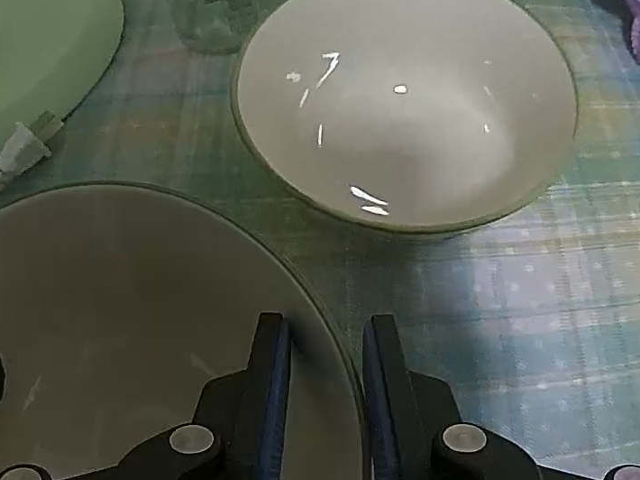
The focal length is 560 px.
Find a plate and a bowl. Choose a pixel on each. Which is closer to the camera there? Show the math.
Plate: pixel (114, 299), depth ~ 14.9 cm
Bowl: pixel (405, 99), depth ~ 23.2 cm
Comparison: 14.9 < 23.2
Closer to the camera: plate
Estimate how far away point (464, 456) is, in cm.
7.3
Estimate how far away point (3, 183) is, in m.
0.256
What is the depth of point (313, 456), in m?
0.113
